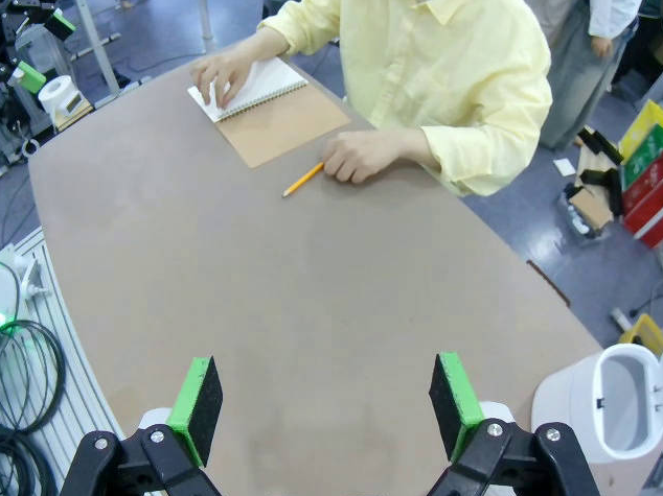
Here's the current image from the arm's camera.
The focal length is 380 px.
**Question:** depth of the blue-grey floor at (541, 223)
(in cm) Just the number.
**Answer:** 172.5

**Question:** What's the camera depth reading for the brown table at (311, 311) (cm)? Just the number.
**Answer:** 48.4

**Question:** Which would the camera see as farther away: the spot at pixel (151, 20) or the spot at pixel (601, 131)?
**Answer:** spot at pixel (151, 20)

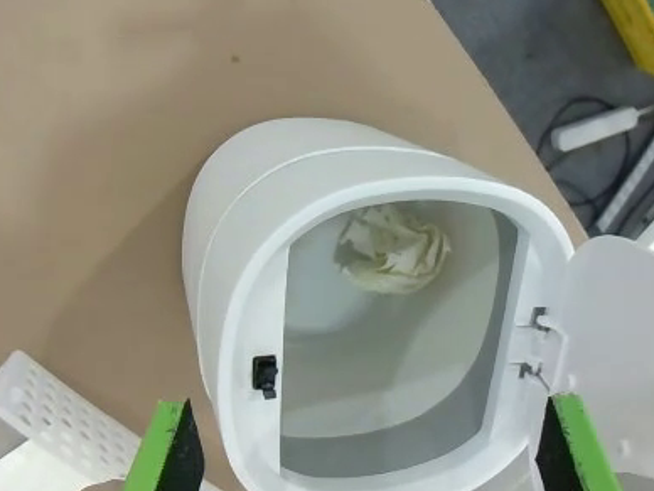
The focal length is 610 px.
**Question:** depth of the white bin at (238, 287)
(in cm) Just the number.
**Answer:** 17.3

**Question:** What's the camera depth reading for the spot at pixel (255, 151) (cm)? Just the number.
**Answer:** 24.5

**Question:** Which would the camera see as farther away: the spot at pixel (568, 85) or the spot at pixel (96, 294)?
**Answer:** spot at pixel (568, 85)

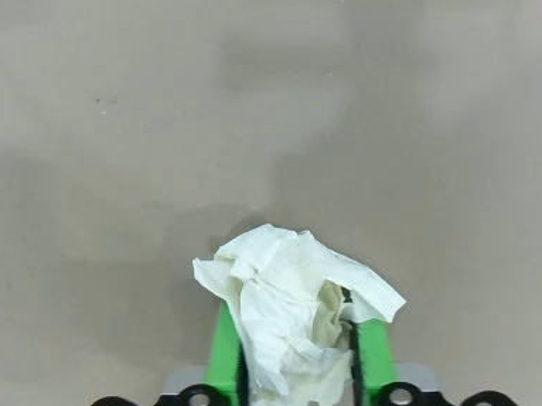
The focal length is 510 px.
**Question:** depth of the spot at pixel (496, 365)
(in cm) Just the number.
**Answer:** 15.8

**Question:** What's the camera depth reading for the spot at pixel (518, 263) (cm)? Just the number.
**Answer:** 14.7

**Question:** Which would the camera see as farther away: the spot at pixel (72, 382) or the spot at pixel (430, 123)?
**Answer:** spot at pixel (72, 382)

